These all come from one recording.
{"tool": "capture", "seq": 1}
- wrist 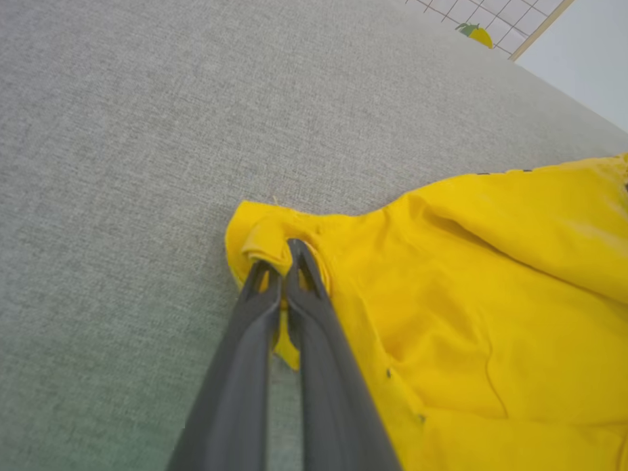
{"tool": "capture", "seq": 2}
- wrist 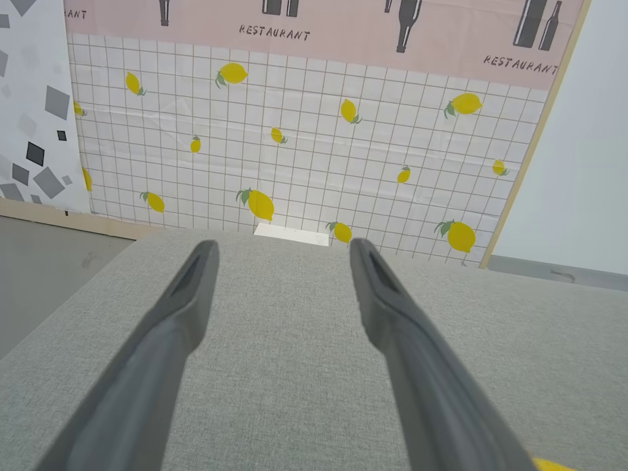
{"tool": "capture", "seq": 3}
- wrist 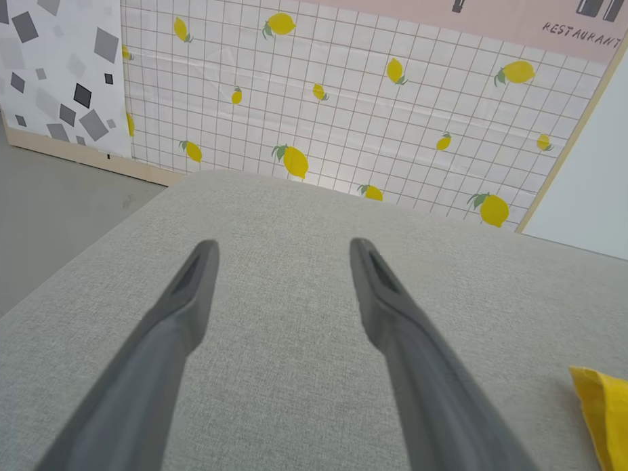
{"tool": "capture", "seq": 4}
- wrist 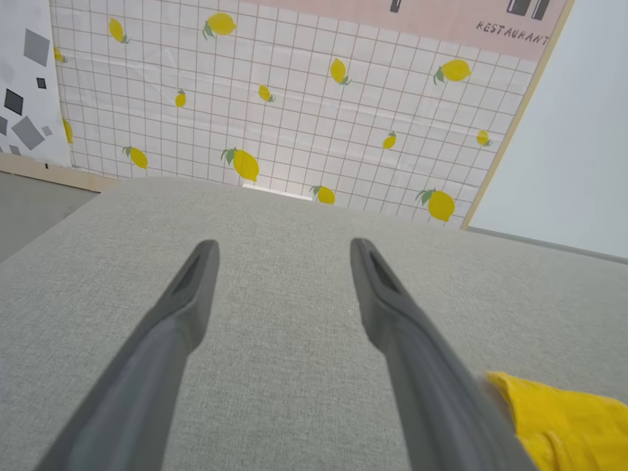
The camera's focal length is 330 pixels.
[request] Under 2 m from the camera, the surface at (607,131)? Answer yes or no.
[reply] Yes.
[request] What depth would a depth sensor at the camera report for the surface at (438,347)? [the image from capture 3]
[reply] 0.071 m.
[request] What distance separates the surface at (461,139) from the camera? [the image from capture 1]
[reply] 0.218 m.
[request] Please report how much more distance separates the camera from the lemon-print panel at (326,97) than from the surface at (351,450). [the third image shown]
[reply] 0.702 m.
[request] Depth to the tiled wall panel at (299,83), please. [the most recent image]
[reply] 0.853 m.
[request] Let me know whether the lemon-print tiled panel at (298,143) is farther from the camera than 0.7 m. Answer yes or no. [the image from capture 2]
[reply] Yes.
